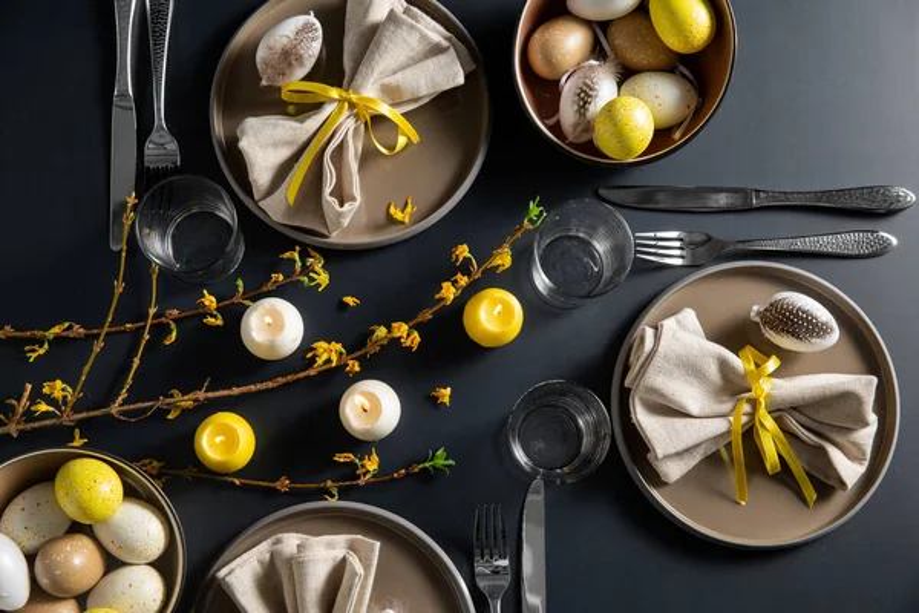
the yellow ribbon at pixel (x=763, y=428) vs the folded napkin at pixel (x=714, y=390) bigger = The folded napkin
object length the silver fork at pixel (x=712, y=245) = 0.195 m
the silver knife at pixel (x=757, y=198) estimated length = 0.240 m
